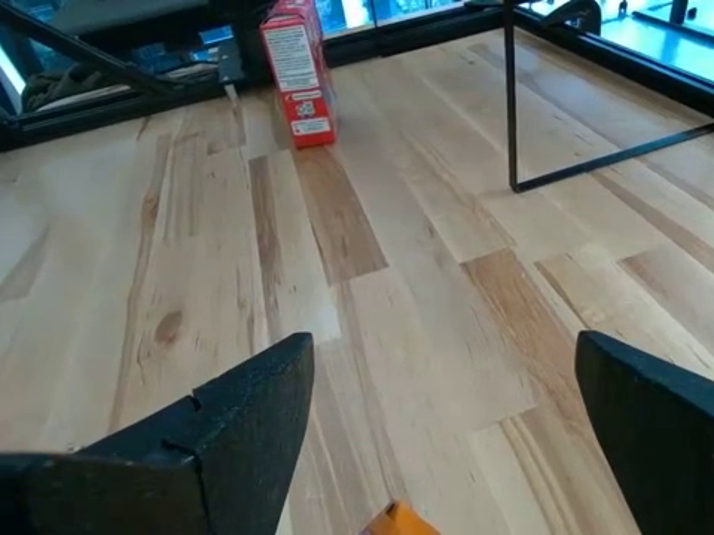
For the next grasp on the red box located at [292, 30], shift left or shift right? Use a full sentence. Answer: The lateral correction needed for the red box located at [292, 30] is to the left.
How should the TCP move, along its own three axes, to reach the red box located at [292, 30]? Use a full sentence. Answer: The fingertips will meet the red box located at [292, 30] after a gripper-frame move of 11.1 cm to the left, 10.2 cm up and 37.2 cm forward.
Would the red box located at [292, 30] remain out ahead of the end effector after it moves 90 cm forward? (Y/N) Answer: N.
